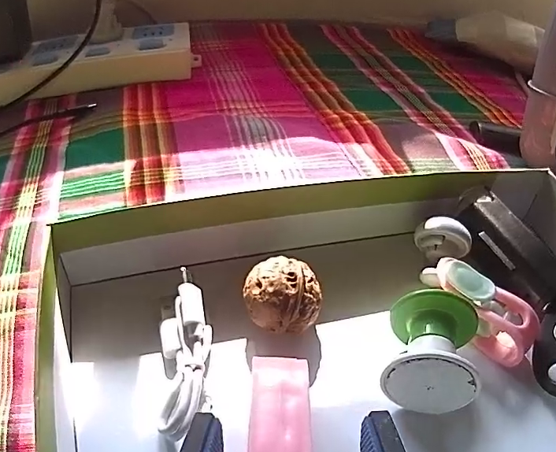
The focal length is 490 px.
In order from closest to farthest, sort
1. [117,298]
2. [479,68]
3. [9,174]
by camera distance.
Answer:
[117,298], [9,174], [479,68]

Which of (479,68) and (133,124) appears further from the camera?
(479,68)

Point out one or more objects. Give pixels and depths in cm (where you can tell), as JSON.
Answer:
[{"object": "white coiled cable", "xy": [183, 364]}, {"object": "shallow white cardboard box", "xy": [53, 318], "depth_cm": 15.4}, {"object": "brown bumpy walnut", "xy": [282, 292], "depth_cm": 16.9}, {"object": "long pink plastic clip", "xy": [279, 433], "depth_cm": 12.5}]

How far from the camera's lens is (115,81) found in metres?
0.344

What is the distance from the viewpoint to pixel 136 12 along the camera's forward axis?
0.421 m

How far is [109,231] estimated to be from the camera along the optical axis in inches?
7.10

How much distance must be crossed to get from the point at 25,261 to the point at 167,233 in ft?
0.251

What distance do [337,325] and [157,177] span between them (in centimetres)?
12.9

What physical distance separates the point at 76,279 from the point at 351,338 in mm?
114

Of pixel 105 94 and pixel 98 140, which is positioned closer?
pixel 98 140

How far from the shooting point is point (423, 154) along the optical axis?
11.64 inches

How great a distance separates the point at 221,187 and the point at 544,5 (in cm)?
53.2

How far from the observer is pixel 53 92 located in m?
0.335

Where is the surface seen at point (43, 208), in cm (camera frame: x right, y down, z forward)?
(-12.2, -1.3, 23.4)

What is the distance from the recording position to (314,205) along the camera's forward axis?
0.670ft

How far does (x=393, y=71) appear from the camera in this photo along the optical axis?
408 mm

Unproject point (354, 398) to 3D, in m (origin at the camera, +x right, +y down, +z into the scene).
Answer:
(0.027, 0.061, 0.162)

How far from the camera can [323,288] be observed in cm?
20.1
